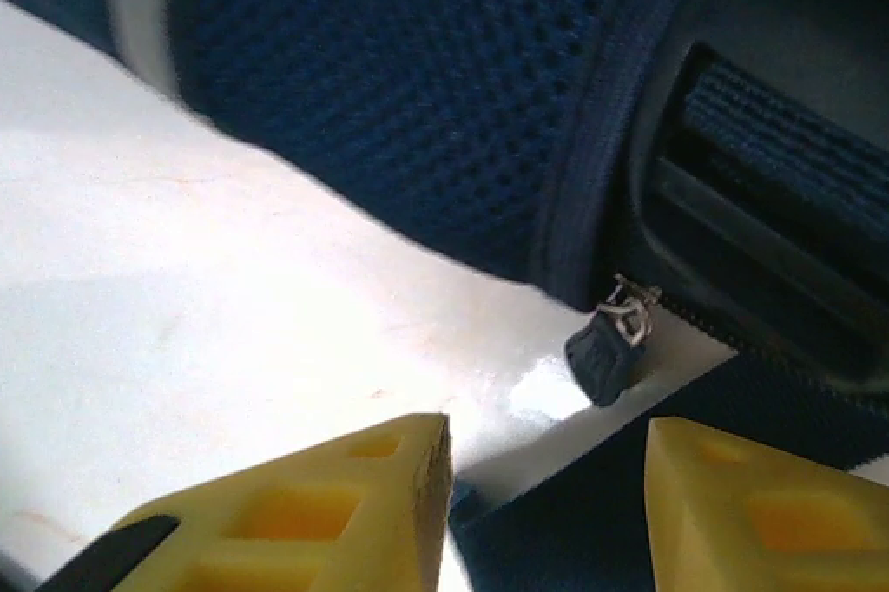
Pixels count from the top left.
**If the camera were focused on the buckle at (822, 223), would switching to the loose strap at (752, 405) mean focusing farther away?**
yes

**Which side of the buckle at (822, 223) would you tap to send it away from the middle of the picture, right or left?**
left

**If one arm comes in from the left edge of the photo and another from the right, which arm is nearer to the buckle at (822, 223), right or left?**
right

